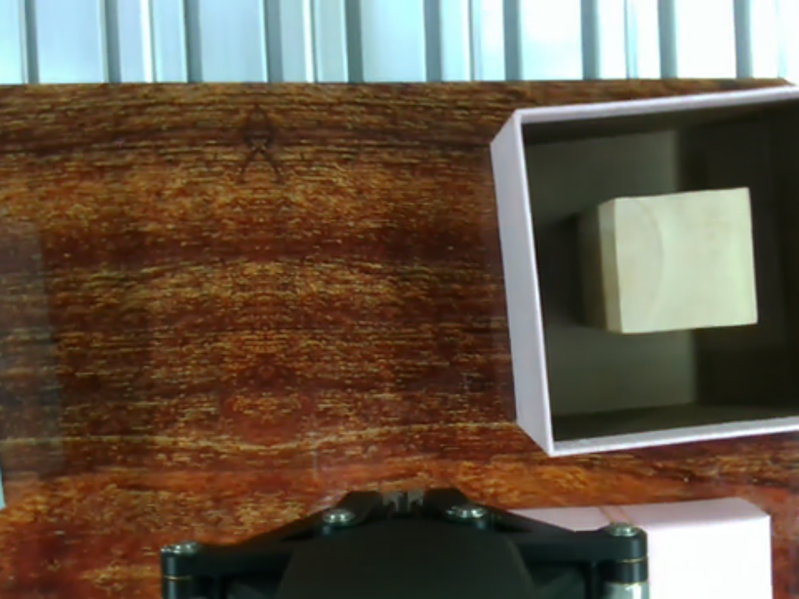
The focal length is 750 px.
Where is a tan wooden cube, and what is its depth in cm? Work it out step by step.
Pixel: (669, 260)
Endpoints: (599, 267), (753, 255)
Apparent span = sqrt((753 - 599)^2 + (267 - 255)^2) = 154 px
Actual span: about 6.5 cm
Distance = focal length * actual span / apparent span = 750 * 6.5 / 154 = 31.7 cm
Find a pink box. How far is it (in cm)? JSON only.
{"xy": [521, 300], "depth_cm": 34.3}
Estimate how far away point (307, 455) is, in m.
0.386
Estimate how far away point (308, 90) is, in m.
0.379
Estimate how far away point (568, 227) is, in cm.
38.6
